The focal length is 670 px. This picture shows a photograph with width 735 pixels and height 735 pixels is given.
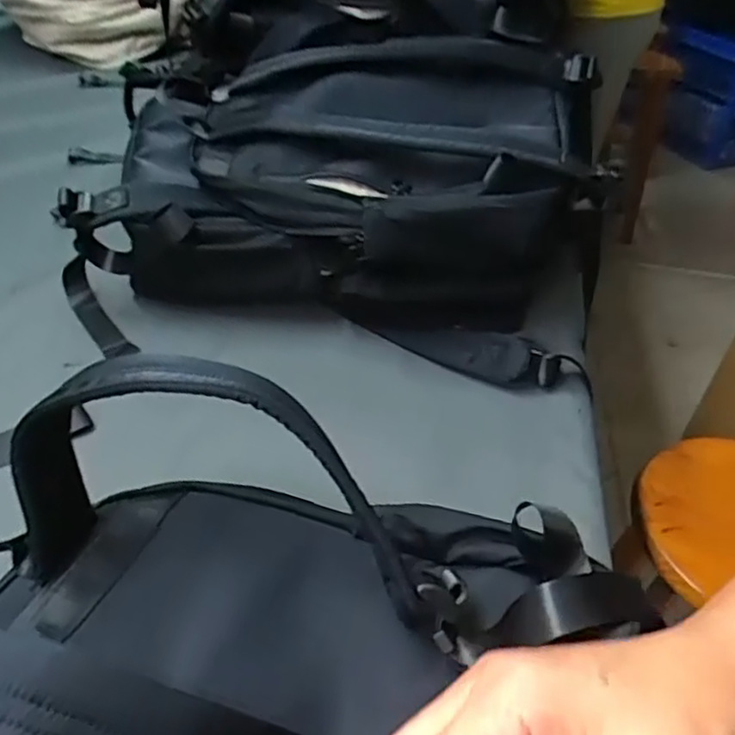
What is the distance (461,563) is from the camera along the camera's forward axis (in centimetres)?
40.9

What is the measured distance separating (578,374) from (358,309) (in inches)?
8.82

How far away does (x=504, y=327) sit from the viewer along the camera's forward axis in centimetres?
68.1

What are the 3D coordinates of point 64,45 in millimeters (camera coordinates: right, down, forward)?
(-657, -700, 1459)

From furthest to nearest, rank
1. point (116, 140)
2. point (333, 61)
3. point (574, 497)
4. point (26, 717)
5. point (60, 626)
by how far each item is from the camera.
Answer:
point (116, 140), point (333, 61), point (574, 497), point (60, 626), point (26, 717)

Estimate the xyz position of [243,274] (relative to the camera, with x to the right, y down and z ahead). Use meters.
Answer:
(-0.122, -0.092, 0.660)

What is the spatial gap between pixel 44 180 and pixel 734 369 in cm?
144.2

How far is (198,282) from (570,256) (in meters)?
0.366

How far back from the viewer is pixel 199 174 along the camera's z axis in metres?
0.652

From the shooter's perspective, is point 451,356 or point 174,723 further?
point 451,356

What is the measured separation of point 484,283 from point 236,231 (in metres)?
0.240

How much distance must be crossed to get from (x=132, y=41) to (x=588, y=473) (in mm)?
1348

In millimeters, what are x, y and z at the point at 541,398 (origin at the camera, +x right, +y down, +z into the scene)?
(159, 29, 611)

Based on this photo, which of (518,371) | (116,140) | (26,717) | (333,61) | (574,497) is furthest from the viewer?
(116,140)

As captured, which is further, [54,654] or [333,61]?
[333,61]

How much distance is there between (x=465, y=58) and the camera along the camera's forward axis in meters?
0.734

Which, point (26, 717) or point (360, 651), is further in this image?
point (360, 651)

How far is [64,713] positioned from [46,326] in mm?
506

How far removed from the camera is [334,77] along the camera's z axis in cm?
71.7

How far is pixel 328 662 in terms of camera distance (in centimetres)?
38.3

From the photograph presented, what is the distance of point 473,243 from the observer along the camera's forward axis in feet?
1.951

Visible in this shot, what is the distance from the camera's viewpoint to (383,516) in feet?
1.422

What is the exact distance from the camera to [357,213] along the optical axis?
60.3 centimetres
